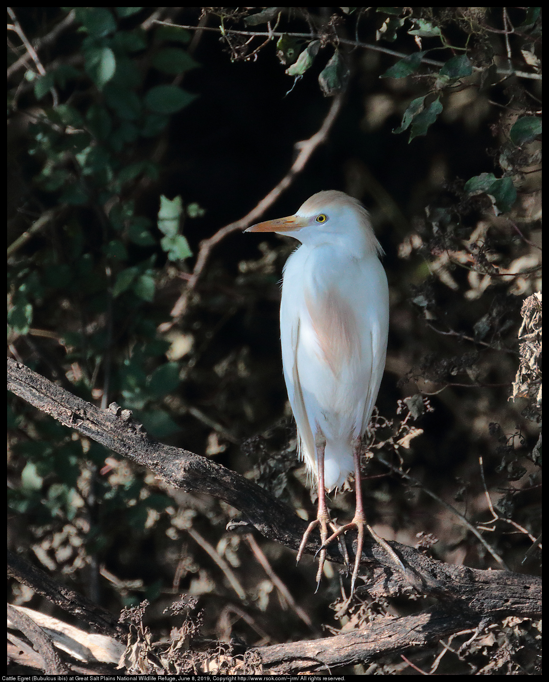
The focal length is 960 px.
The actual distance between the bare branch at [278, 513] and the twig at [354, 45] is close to 46.9 cm.
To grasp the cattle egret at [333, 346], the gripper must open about 10.3 cm.
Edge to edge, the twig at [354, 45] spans 0.6 cm.
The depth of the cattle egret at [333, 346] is 98.1 cm.
